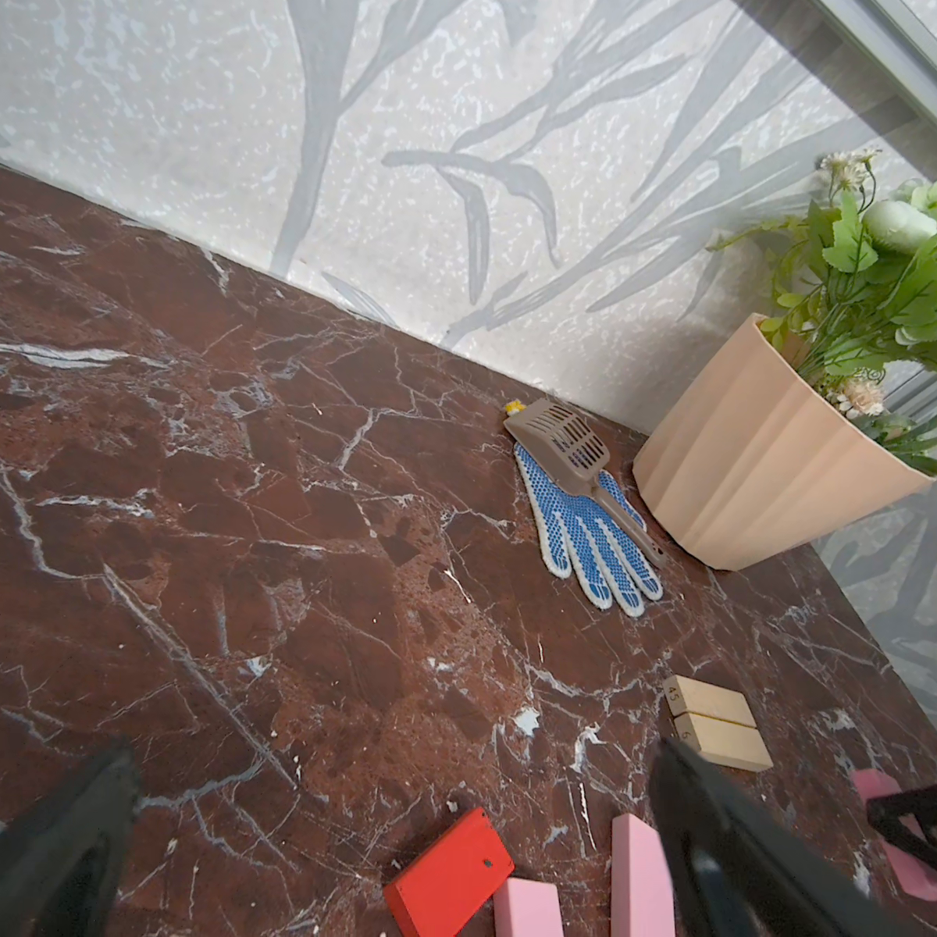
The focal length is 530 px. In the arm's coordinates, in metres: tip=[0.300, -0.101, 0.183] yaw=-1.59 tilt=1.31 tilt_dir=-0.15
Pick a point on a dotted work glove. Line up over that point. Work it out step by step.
Dotted work glove: at (582, 541)
Going straight down, the gripper lands at: (183, 925)
Offset right in the image ≈ 0.268 m
Offset up in the image ≈ 0.257 m
Image right, in the arm's axes = (cos(yaw), sin(yaw)) = (cos(-1.59), sin(-1.59)) = (-0.019, -1.000)
Image up, in the arm's axes = (-sin(yaw), cos(yaw)) = (1.000, -0.019)
Move = offset right · image right + offset up · image up = 0.268 · (-0.019, -1.000) + 0.257 · (1.000, -0.019) = (0.252, -0.273) m
New position = tip + move = (0.300, -0.101) + (0.252, -0.273) = (0.552, -0.374) m
Distance to move = √(0.252² + (-0.273)²) = 0.372 m
Lined up already (within 0.02 m)? 0.372 ≥ 0.02, so no
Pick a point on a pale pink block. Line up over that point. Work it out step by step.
Pale pink block: at (639, 867)
Going straight down, the gripper lands at: (183, 925)
Offset right in the image ≈ 0.232 m
Offset up in the image ≈ 0.032 m
Image right, in the arm's axes = (cos(yaw), sin(yaw)) = (cos(-1.59), sin(-1.59)) = (-0.019, -1.000)
Image up, in the arm's axes = (-sin(yaw), cos(yaw)) = (1.000, -0.019)
Move = offset right · image right + offset up · image up = 0.232 · (-0.019, -1.000) + 0.032 · (1.000, -0.019) = (0.028, -0.233) m
New position = tip + move = (0.300, -0.101) + (0.028, -0.233) = (0.328, -0.334) m
Distance to move = √(0.028² + (-0.233)²) = 0.235 m
Lined up already (within 0.02 m)? 0.235 ≥ 0.02, so no
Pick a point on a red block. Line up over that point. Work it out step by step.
Red block: at (441, 889)
Going straight down, the gripper lands at: (183, 925)
Offset right in the image ≈ 0.106 m
Offset up in the image ≈ 0.015 m
Image right, in the arm's axes = (cos(yaw), sin(yaw)) = (cos(-1.59), sin(-1.59)) = (-0.019, -1.000)
Image up, in the arm's axes = (-sin(yaw), cos(yaw)) = (1.000, -0.019)
Move = offset right · image right + offset up · image up = 0.106 · (-0.019, -1.000) + 0.015 · (1.000, -0.019) = (0.013, -0.106) m
New position = tip + move = (0.300, -0.101) + (0.013, -0.106) = (0.313, -0.207) m
Distance to move = √(0.013² + (-0.106)²) = 0.107 m
Lined up already (within 0.02 m)? 0.107 ≥ 0.02, so no
